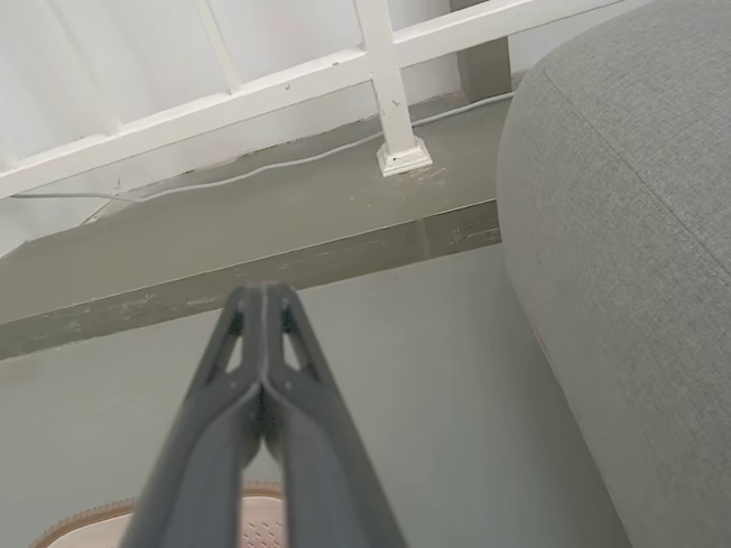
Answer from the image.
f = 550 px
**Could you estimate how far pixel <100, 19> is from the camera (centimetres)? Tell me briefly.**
In camera coordinates, pixel <100, 19> has a depth of 86 centimetres.

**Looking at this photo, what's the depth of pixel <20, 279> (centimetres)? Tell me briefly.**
From the viewpoint of this photo, pixel <20, 279> is 88 centimetres away.

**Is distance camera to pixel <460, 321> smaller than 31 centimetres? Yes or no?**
No.

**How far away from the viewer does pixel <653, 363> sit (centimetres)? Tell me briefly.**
From the lens, pixel <653, 363> is about 31 centimetres away.

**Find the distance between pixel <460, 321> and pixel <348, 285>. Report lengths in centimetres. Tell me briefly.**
The distance separating pixel <460, 321> and pixel <348, 285> is roughly 16 centimetres.

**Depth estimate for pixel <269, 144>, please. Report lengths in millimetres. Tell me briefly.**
Relative to the camera, pixel <269, 144> sits at a depth of 1035 millimetres.

